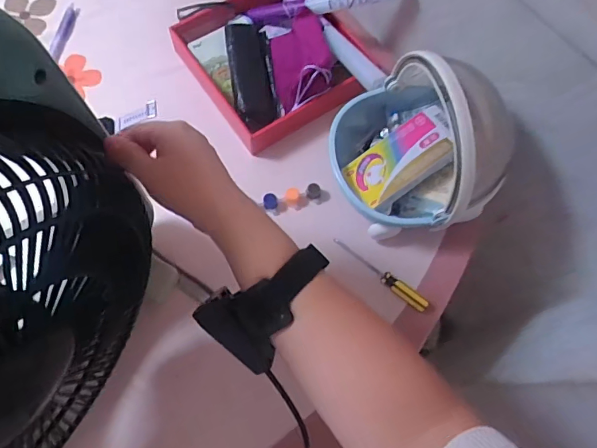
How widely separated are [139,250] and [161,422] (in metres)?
0.25

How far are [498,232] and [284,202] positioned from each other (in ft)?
1.77

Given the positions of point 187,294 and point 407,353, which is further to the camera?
point 187,294

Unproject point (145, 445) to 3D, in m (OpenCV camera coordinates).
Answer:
(-0.174, 0.251, 0.514)

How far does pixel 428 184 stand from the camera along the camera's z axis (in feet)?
1.88

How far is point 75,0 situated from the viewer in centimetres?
70.6

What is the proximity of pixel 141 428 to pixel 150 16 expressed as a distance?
585mm

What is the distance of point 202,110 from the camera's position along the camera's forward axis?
0.63 metres

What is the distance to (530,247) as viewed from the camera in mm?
841

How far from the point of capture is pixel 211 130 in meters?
0.62

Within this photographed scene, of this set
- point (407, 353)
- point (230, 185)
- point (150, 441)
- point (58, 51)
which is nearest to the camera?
point (407, 353)

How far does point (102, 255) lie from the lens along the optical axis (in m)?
0.35

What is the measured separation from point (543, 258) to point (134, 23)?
79.9 centimetres

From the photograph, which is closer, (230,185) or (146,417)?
(230,185)

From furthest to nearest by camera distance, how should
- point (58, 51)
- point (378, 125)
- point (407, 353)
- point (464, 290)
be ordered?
1. point (464, 290)
2. point (58, 51)
3. point (378, 125)
4. point (407, 353)

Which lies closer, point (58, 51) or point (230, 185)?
point (230, 185)

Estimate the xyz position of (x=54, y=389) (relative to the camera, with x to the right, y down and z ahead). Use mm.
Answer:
(-180, 122, 334)

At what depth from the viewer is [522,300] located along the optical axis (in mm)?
973

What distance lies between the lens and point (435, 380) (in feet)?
0.97

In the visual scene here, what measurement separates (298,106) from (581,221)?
0.42 m

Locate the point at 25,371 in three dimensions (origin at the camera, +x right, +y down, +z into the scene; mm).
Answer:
(-187, 101, 311)

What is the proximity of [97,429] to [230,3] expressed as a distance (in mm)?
586

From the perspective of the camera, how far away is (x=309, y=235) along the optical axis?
59.4 centimetres
